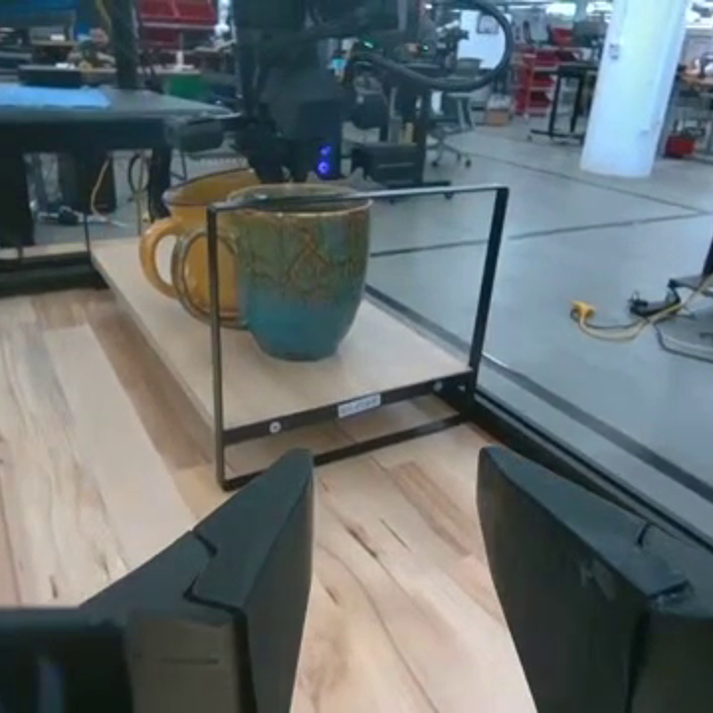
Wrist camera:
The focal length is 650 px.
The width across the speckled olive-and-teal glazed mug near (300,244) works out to 89 millimetres.
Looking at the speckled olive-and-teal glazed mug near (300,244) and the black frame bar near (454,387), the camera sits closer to the speckled olive-and-teal glazed mug.
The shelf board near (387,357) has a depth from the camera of 499 millimetres.
